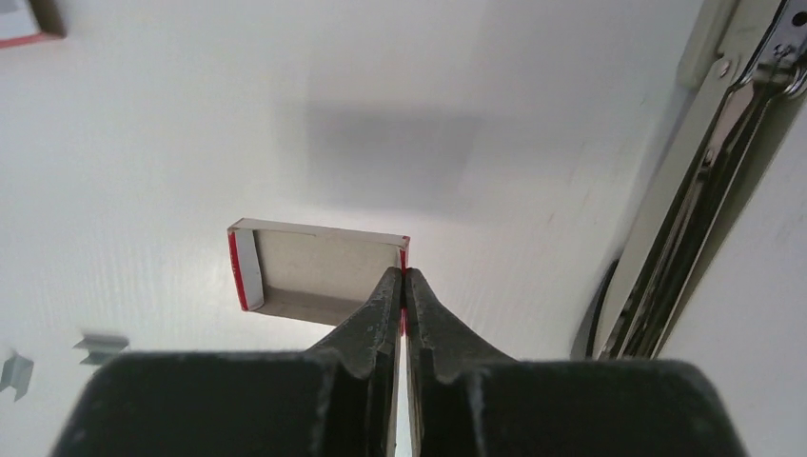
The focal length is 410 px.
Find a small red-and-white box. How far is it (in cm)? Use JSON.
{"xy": [309, 268], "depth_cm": 17.1}
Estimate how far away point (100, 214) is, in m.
0.216
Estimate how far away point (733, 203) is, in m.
0.140
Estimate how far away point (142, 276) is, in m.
0.227
